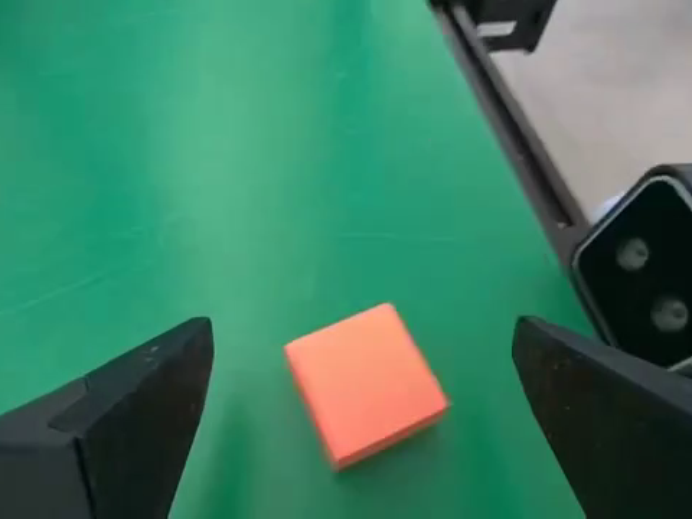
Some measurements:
### Compared with the surface at 317,179, is the surface at 392,87 closer to the camera? Yes or no?
No

### Judging from the image, how far is the surface at 575,492 from the surface at 257,469?
About 0.071 m

### Compute the norm of the vector from the surface at 317,179 to the surface at 542,284.
About 0.082 m

### Say the depth of the surface at 235,105.
About 0.187 m

### Find the distance between the surface at 235,105 and the surface at 228,457.
About 0.134 m

### How much further from the lens than the surface at 575,492 is the surface at 257,469?
About 0.027 m

